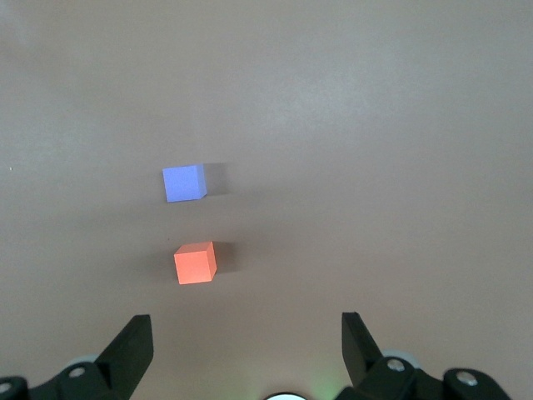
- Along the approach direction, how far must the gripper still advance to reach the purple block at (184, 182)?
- 41.0 centimeters
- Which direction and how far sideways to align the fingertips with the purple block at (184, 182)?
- Left 13.3 centimeters
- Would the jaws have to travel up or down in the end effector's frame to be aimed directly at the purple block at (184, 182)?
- Up
